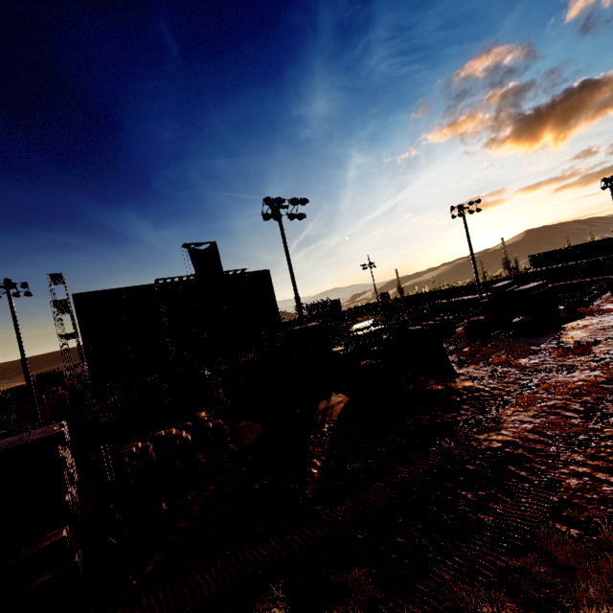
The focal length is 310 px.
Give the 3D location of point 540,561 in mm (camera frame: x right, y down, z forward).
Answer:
(3987, 4346, 5219)

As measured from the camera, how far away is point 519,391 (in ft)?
39.3

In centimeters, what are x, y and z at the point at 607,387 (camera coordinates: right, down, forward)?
(1053, 283, 1072)

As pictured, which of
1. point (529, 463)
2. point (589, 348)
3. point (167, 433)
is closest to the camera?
point (529, 463)

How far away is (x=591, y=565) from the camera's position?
4.97 meters

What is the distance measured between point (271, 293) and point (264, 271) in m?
3.44

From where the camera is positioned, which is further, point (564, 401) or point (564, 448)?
point (564, 401)

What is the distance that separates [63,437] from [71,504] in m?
2.00

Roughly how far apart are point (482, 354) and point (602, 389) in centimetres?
749

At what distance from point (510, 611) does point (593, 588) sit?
1.22 meters

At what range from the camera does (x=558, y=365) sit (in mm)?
13852

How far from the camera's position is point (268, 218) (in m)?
16.8

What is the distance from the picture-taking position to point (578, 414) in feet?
31.0

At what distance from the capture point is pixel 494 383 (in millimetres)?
13219

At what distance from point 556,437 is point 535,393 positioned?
346 centimetres

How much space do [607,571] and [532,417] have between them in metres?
5.79

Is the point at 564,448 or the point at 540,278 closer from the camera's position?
the point at 564,448

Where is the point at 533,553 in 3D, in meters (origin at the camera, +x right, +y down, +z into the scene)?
(3.99, 4.34, 5.40)

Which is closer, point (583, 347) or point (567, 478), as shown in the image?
point (567, 478)

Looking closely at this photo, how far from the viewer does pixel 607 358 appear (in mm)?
13258

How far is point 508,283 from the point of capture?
24547 mm

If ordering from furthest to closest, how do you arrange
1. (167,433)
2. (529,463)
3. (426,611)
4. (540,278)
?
(540,278) → (167,433) → (529,463) → (426,611)

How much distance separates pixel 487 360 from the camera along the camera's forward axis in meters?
17.1
